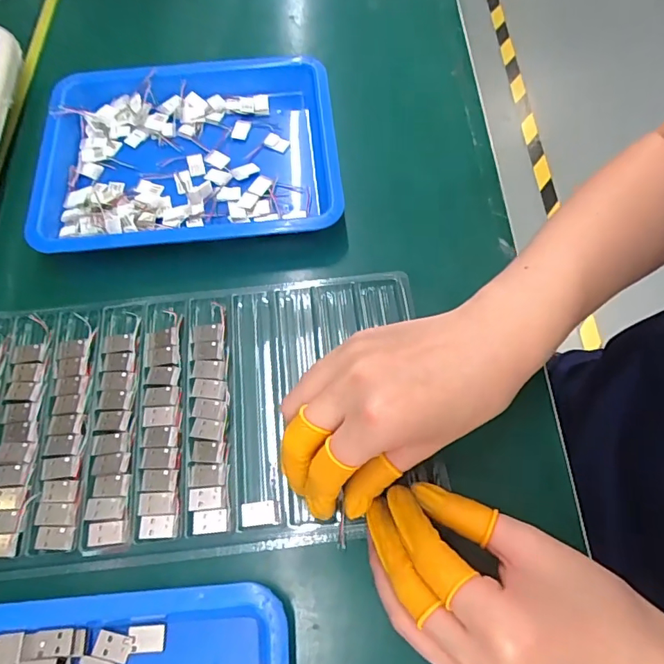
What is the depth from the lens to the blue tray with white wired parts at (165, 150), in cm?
36.5
